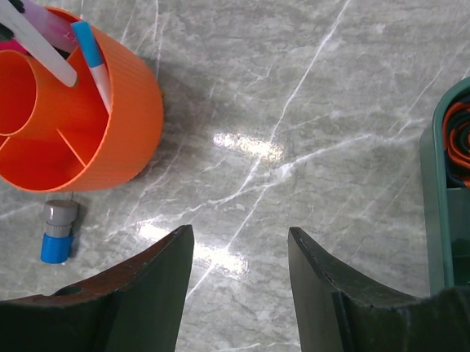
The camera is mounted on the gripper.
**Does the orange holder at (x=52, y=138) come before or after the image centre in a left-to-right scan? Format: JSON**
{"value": "before"}

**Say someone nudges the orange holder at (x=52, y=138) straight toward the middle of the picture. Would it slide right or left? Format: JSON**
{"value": "right"}

